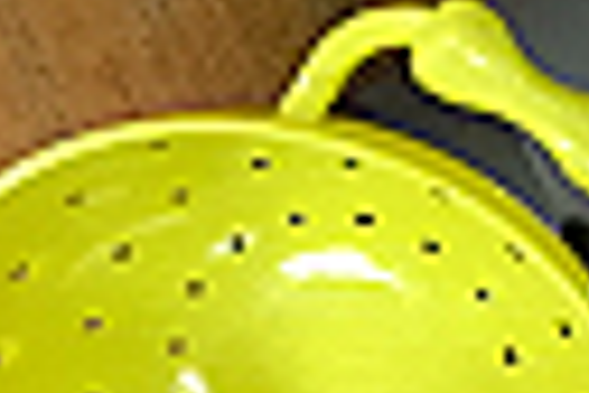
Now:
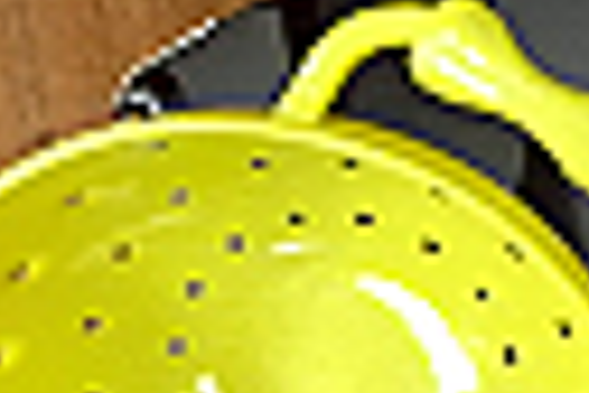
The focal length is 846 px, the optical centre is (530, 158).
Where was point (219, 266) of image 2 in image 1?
moved
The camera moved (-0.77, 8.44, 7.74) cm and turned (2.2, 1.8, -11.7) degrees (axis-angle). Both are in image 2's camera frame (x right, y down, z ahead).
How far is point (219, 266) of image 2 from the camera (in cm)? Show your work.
Same point in image 1: it moved, so can't triangulate
Estimated depth ≈ 14.3 cm
